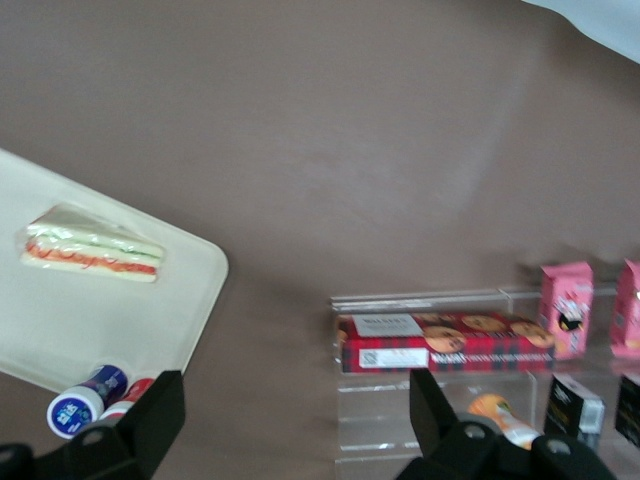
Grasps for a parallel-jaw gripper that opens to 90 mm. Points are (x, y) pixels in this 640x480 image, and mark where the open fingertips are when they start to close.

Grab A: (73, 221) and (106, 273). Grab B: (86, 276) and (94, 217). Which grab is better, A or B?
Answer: B

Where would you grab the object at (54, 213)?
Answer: [[92, 277], [103, 220]]

